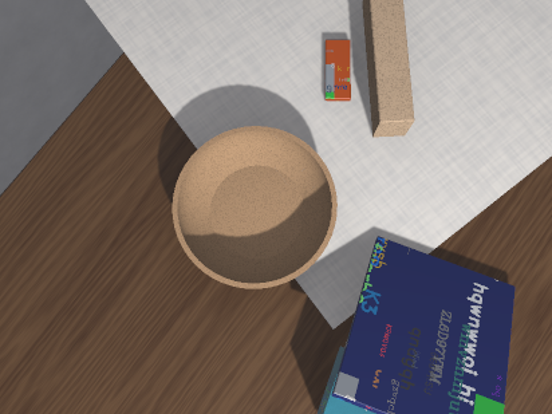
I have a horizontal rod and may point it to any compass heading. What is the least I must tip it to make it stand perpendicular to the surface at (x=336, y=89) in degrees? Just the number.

90

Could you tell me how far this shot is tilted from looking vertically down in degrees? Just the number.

10

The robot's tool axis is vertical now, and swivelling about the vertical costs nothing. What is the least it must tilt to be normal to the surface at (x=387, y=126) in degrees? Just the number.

88

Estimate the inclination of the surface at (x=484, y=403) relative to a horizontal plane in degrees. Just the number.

26

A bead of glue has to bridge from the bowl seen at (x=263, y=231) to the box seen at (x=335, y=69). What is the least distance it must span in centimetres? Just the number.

4.8

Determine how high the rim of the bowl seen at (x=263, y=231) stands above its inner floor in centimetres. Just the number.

2.9

